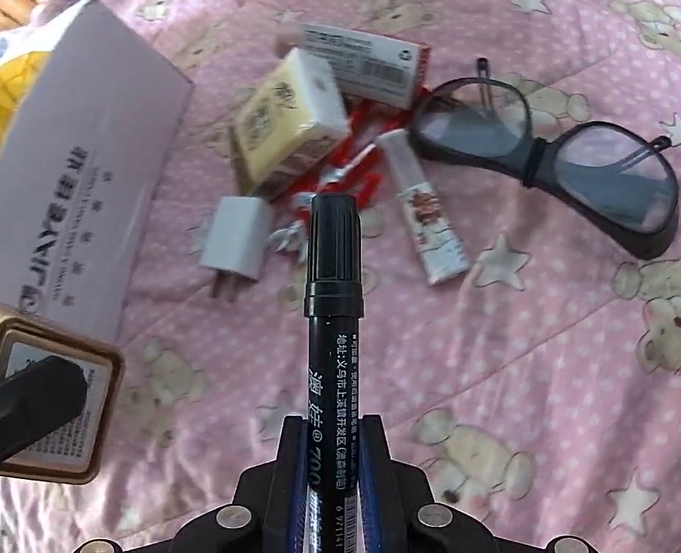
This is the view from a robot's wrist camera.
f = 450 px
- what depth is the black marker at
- around 0.114m
